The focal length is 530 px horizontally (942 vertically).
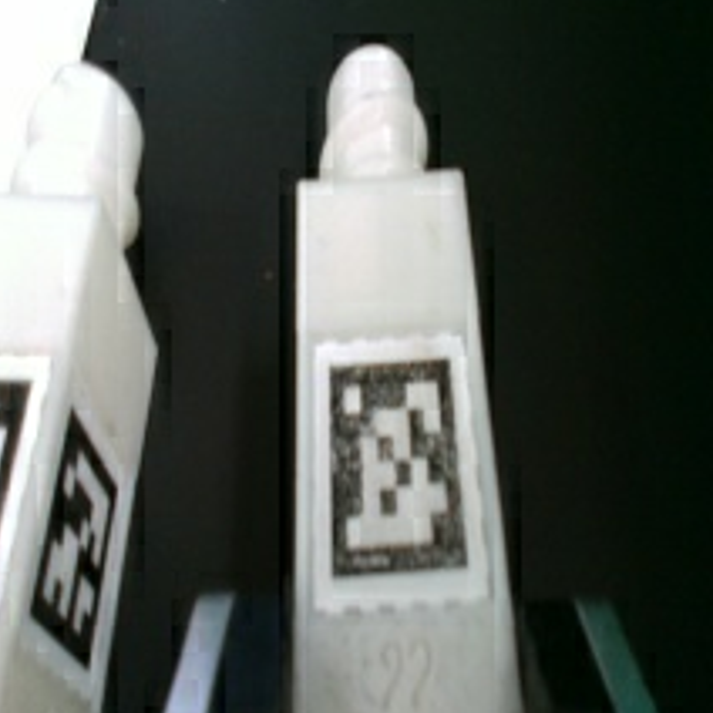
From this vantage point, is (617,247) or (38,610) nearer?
(38,610)

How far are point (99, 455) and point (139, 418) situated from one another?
1.5 cm

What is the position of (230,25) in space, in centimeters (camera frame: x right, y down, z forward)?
(-3.6, -5.3, 15.2)

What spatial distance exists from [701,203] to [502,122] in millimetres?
50

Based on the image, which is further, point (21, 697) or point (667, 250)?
point (667, 250)

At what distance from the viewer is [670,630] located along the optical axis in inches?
3.95

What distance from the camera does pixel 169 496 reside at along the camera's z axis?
109mm

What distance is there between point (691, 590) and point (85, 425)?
0.112m

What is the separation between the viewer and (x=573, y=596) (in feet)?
0.336

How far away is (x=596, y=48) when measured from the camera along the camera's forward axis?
0.149 meters

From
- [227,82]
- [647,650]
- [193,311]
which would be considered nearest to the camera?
[647,650]

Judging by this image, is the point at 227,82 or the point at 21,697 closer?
the point at 21,697

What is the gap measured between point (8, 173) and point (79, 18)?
0.111 feet

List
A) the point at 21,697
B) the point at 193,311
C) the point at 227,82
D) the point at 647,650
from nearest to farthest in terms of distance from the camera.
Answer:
the point at 21,697 → the point at 647,650 → the point at 193,311 → the point at 227,82

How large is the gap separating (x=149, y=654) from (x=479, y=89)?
0.111 metres

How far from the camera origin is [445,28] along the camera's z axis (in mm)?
152

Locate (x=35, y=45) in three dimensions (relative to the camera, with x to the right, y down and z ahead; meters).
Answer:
(-0.089, -0.049, 0.149)

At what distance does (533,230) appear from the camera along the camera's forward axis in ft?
0.425

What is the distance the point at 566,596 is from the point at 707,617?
0.027 m

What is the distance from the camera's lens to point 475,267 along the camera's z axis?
12.6cm

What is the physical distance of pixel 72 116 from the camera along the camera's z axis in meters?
0.108

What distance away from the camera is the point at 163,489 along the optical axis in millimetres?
109

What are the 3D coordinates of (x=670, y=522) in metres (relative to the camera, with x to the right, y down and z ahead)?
(0.063, 0.019, 0.107)
